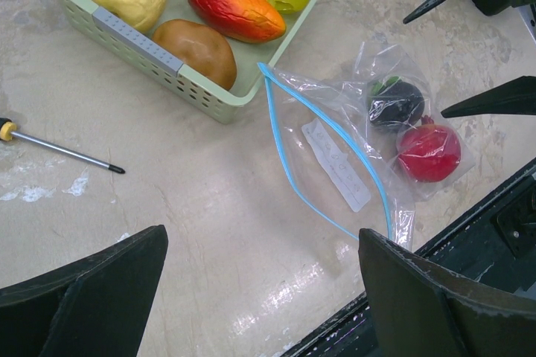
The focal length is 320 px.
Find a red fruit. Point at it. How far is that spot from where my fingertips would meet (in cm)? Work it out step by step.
Where the fingertips would meet: at (261, 233), depth ≈ 14.8 cm
Red fruit: at (429, 148), depth ≈ 37.7 cm
Ahead = object depth − fingertip depth = 37.7 − 14.8 = 22.9 cm
Right of the fingertips ≈ 18.7 cm
Down from the fingertips ≈ -6.2 cm
Total distance = √(ahead² + right² + down²) = √(22.9² + 18.7² + (-6.2)²) = 30.2 cm
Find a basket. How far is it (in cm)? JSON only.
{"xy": [94, 21], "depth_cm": 26.6}
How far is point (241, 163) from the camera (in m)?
0.362
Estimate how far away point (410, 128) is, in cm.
39.1
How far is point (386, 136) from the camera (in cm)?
42.8
